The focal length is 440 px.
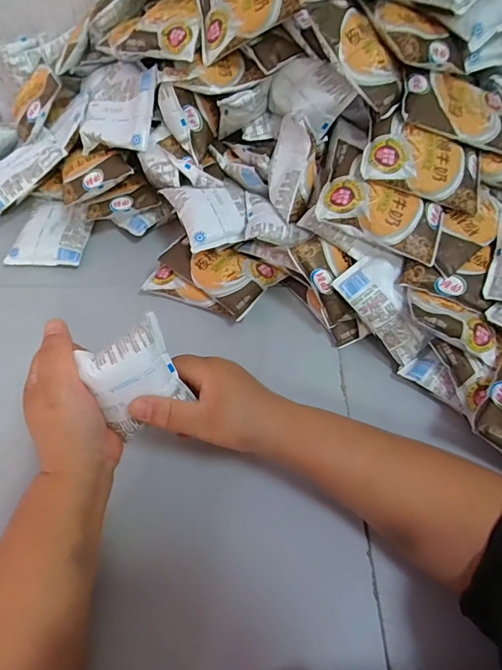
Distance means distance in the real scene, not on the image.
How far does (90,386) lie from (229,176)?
1.088 ft

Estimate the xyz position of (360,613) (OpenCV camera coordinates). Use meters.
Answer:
(0.089, 0.226, 0.351)

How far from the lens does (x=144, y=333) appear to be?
338mm

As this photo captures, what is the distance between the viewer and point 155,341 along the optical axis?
345 mm

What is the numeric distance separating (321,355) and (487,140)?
26.7 cm

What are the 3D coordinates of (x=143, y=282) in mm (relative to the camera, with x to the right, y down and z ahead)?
(-134, -65, 545)

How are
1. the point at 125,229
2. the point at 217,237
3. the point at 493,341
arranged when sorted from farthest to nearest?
the point at 125,229, the point at 217,237, the point at 493,341

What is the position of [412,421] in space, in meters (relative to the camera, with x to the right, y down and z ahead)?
(0.163, 0.089, 0.453)

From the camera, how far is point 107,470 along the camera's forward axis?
0.345 meters

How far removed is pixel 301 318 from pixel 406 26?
0.306 m

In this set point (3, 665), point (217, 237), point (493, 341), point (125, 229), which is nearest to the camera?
point (3, 665)

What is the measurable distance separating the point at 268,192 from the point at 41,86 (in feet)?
1.238

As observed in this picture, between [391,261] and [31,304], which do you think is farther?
[31,304]

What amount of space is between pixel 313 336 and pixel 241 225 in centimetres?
15.1

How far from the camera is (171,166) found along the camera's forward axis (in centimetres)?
54.3

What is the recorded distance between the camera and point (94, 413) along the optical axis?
33.5 centimetres

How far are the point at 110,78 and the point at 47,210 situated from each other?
20.0cm

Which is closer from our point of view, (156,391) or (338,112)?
(156,391)

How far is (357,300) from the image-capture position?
46.4 cm

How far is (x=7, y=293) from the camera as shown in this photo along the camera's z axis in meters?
0.531

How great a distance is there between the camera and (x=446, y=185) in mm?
451

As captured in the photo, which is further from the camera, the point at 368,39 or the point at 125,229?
the point at 125,229

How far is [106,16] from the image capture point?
1.855 ft
